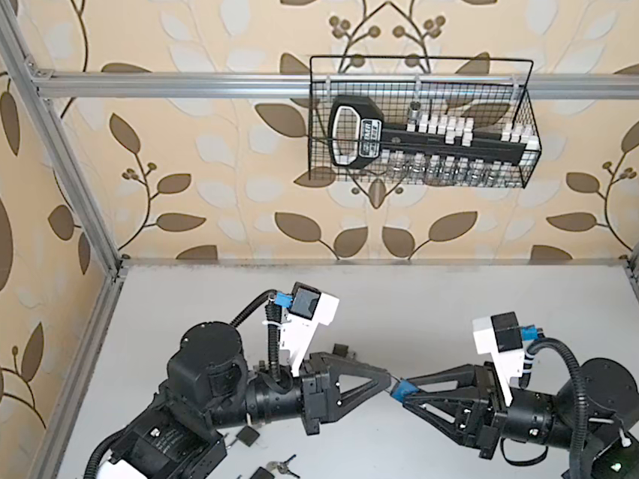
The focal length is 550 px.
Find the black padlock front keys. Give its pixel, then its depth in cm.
(263, 477), 91.5 cm
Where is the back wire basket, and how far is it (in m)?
(374, 122), 0.840 m
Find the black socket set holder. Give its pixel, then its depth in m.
(360, 134), 0.858 m
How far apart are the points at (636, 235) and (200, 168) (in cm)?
93.0
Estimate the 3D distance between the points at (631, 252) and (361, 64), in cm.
75.2
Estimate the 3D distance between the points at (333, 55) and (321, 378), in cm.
62.1
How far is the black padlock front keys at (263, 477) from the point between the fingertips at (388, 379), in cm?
40.9
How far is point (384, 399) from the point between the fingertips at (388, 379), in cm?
2.2
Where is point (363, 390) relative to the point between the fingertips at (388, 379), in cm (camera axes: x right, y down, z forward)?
-2.8, 1.2, -0.1
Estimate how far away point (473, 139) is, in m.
0.83
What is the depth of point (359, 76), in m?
0.94
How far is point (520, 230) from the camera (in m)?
1.20
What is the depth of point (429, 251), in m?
1.24
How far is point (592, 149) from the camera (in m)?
1.05
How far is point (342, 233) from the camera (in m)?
1.21
